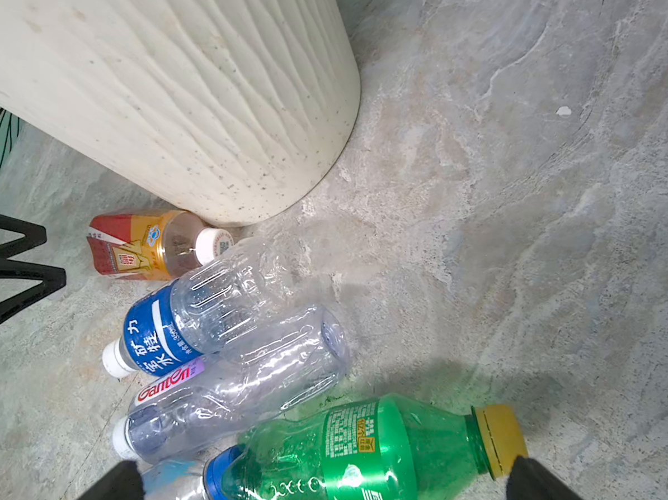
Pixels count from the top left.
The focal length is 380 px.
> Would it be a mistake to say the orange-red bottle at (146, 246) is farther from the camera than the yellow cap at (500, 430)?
No
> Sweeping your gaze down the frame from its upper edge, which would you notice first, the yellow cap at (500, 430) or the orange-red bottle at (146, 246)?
The orange-red bottle
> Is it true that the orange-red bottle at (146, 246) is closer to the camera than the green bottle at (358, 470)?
No
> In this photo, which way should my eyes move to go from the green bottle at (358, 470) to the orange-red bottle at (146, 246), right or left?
Left
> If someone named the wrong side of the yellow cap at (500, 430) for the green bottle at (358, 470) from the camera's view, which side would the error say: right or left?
Right
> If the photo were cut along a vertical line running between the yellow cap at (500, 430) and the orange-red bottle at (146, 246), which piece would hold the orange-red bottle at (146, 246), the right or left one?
Left
